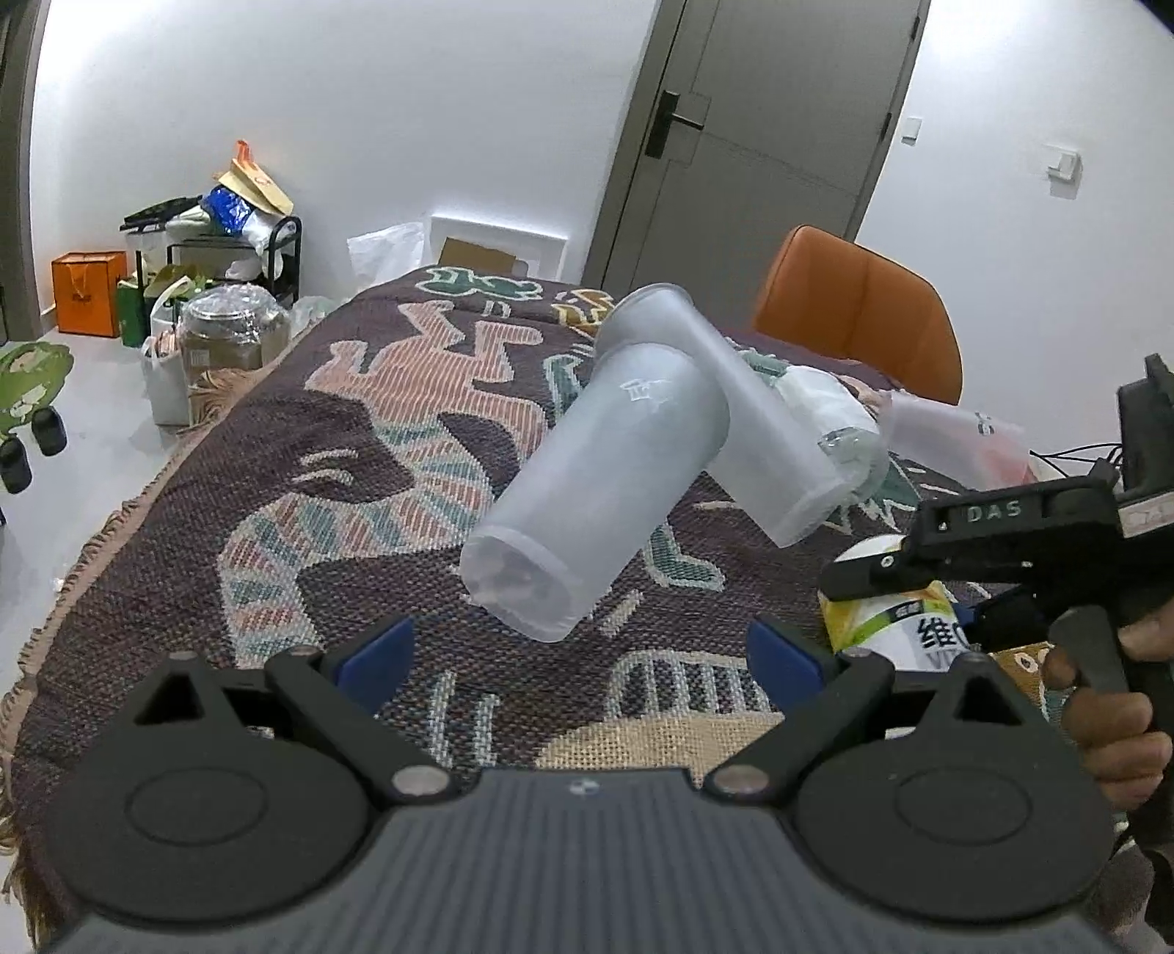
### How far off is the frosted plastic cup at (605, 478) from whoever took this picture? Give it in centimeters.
The frosted plastic cup at (605, 478) sits about 22.0 cm away.

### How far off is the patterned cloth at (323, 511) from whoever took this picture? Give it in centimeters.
The patterned cloth at (323, 511) sits about 23.5 cm away.

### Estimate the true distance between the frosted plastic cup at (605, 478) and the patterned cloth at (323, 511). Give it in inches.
Looks like 5.2 in.

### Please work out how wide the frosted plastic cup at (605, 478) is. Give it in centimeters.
Close to 6.2 cm.

